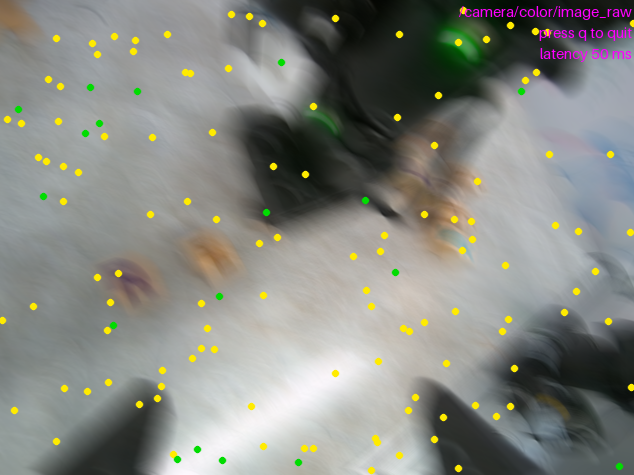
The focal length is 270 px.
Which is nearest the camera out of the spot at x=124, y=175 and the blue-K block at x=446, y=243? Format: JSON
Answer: {"estimate": "spot at x=124, y=175"}
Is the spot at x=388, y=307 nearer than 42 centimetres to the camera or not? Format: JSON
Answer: {"estimate": true}
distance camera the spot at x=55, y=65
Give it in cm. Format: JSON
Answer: {"estimate_cm": 22.2}
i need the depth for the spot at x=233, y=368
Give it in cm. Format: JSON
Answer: {"estimate_cm": 23.6}
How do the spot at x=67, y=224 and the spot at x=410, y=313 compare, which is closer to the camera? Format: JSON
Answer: {"estimate": "spot at x=67, y=224"}
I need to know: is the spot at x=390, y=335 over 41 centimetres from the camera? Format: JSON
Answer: {"estimate": false}
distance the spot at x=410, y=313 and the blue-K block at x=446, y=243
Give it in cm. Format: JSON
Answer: {"estimate_cm": 9.2}
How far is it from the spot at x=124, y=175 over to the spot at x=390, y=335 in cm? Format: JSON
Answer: {"estimate_cm": 30.9}
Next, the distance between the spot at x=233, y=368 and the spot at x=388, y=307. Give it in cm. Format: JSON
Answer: {"estimate_cm": 18.3}
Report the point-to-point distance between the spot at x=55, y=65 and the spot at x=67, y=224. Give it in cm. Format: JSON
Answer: {"estimate_cm": 13.7}
